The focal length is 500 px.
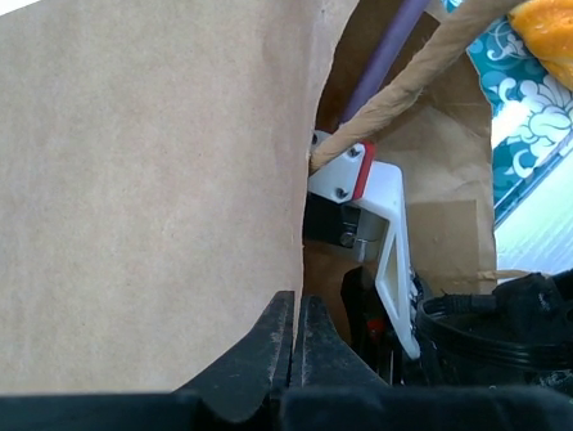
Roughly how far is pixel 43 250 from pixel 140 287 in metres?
0.064

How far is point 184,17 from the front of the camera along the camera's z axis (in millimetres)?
203

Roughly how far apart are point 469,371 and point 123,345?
128 mm

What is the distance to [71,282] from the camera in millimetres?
215

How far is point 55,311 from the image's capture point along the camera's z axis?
0.709 ft

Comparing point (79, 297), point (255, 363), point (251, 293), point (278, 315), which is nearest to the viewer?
point (255, 363)

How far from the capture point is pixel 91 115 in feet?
0.737

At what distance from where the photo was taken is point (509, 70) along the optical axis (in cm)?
33.9

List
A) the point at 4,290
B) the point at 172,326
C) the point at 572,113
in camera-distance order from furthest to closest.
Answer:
the point at 572,113 > the point at 4,290 > the point at 172,326

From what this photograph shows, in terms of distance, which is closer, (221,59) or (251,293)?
(251,293)

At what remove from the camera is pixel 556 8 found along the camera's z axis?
0.307 meters

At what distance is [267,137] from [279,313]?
6.8cm

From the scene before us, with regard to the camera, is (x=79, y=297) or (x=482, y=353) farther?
(x=79, y=297)

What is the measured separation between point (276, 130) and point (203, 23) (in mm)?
62

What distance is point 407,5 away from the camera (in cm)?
16.5

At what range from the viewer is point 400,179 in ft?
0.529

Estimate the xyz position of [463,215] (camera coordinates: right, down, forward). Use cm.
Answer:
(8.6, 0.0, 24.0)

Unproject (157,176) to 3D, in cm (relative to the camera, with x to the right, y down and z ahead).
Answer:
(-5.0, -1.5, 19.9)

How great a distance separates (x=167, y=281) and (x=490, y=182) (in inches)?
6.07

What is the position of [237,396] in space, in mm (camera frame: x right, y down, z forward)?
(-7, 27, 74)

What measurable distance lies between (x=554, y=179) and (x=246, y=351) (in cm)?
28.9

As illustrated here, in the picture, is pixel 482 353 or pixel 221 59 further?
pixel 221 59

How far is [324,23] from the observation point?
143 millimetres
